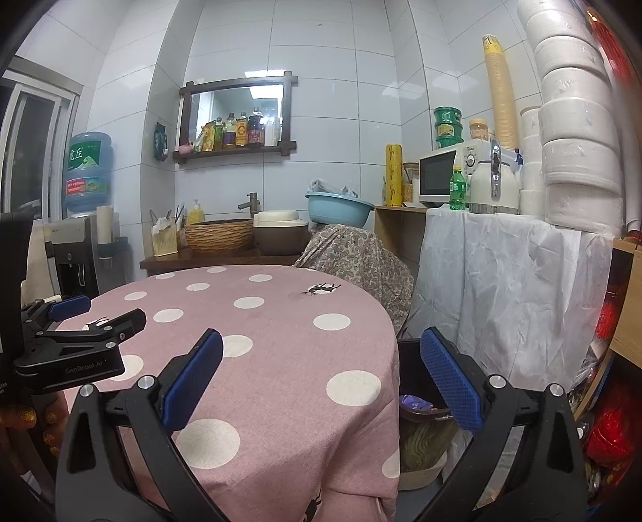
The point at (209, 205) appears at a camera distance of 138 centimeters.
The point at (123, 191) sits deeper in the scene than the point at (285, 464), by 74 centimeters.
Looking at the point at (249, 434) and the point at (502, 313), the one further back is the point at (502, 313).
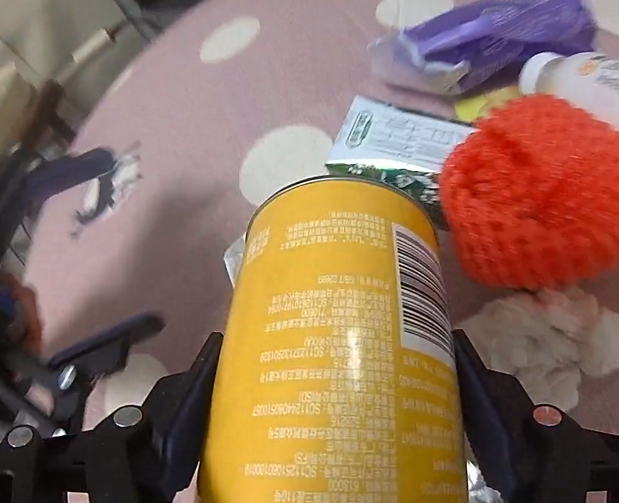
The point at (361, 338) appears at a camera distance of 8 centimeters.
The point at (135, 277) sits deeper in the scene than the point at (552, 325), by 14 centimeters.
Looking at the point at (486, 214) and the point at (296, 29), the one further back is the point at (296, 29).
